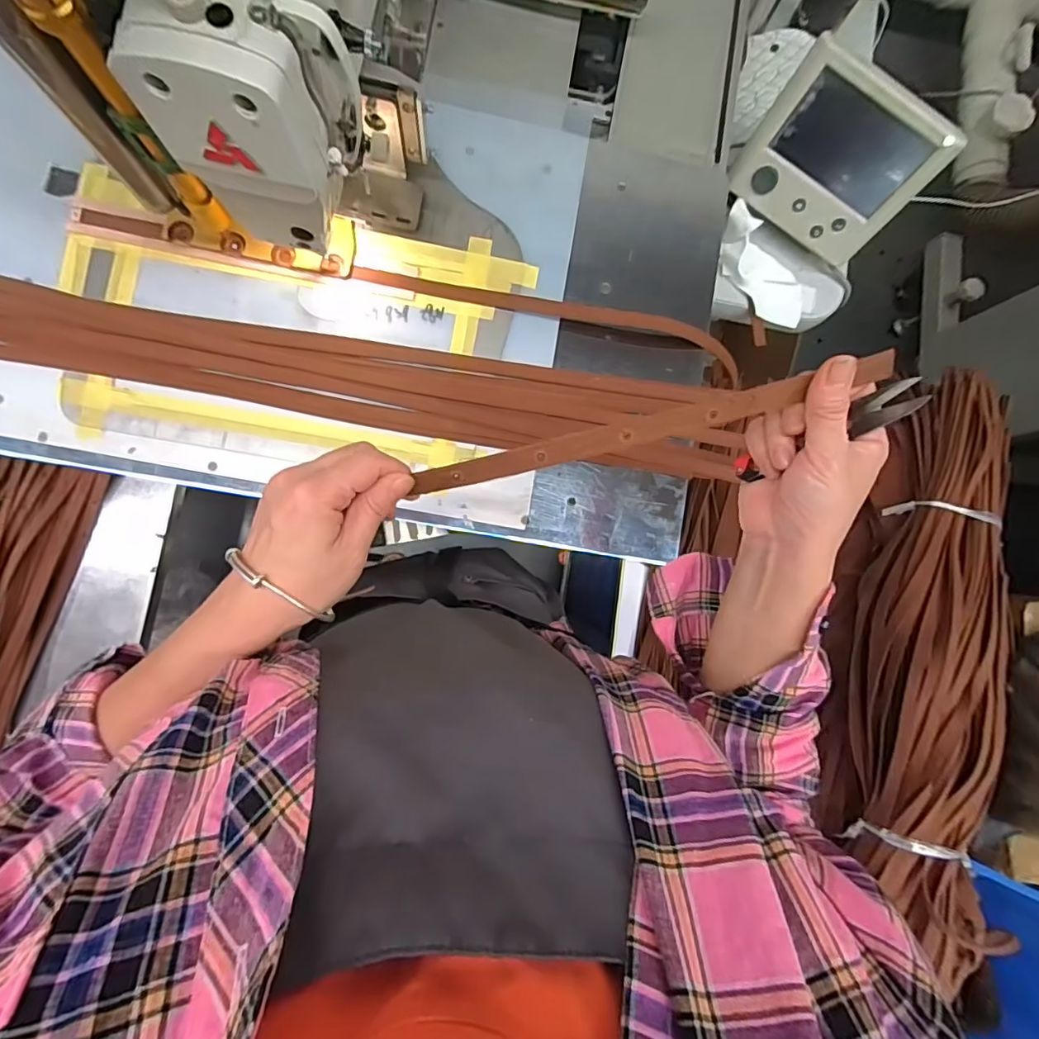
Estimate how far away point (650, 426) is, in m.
0.293
